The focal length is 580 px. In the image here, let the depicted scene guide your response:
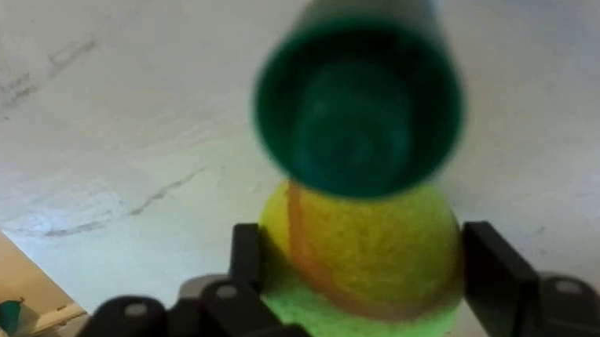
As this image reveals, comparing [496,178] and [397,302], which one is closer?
[397,302]

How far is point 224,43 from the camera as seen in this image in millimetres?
167

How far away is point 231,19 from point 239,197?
64 millimetres

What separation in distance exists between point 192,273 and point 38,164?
2.84 inches

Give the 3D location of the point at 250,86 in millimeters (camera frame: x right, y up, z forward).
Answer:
(-15, 25, 174)

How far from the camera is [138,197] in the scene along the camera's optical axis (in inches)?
8.17

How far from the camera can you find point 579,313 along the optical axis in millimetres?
116

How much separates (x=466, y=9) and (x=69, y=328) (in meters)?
0.574

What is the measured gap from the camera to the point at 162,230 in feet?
0.707

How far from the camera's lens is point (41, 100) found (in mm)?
189

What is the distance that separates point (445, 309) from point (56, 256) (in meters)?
0.163

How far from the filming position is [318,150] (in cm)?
4.7

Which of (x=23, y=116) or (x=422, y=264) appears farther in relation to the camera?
(x=23, y=116)

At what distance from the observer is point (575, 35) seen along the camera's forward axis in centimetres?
15.3

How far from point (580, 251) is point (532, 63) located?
0.232 ft

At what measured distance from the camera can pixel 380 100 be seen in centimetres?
4.4

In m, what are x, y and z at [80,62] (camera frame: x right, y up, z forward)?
(-0.069, 0.034, 0.178)

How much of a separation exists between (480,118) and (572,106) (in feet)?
0.078

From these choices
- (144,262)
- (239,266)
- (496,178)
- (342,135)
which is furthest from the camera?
(144,262)

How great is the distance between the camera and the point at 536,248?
195 millimetres

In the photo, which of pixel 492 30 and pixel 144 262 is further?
pixel 144 262

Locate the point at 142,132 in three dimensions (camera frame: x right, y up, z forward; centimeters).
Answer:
(-5.3, 1.2, 19.0)

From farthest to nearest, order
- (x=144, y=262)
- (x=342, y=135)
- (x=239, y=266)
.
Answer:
(x=144, y=262)
(x=239, y=266)
(x=342, y=135)
